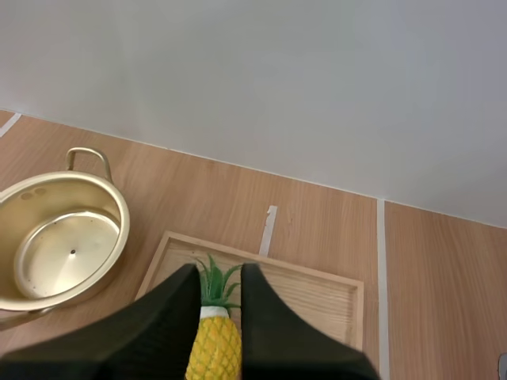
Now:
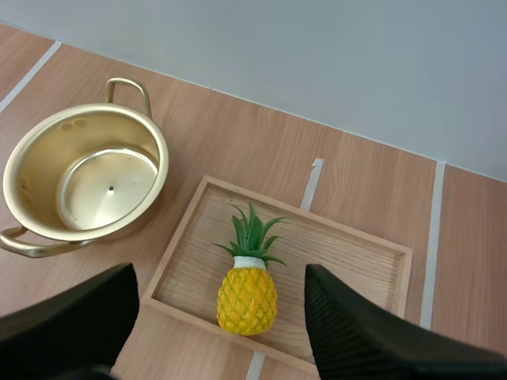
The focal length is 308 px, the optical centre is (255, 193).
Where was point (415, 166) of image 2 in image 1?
[359, 205]
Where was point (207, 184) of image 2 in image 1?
[169, 239]
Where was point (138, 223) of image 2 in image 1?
[101, 284]
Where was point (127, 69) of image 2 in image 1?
[88, 135]
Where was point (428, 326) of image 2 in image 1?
[386, 356]
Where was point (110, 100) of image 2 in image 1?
[70, 168]
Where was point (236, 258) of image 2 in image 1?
[201, 309]
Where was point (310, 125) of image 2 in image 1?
[262, 176]
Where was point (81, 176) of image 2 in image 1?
[40, 242]
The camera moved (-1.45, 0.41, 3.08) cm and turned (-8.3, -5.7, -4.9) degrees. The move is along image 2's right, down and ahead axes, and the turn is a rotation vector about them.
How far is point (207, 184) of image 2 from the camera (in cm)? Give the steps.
Match in image 1: (169, 239)
Lens distortion: small
Without the rotation = (169, 239) rotated by (8.3, 5.7, 4.9) degrees = (200, 188)
Shift in x = 200 - 207 = -7 px, too small to triangulate
Depth ≈ 37.8 cm
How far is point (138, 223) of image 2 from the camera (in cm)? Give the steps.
Match in image 1: (101, 284)
Lens distortion: small
Without the rotation = (101, 284) rotated by (8.3, 5.7, 4.9) degrees = (136, 223)
Shift in x = 136 - 138 = -2 px, too small to triangulate
Depth ≈ 34.8 cm
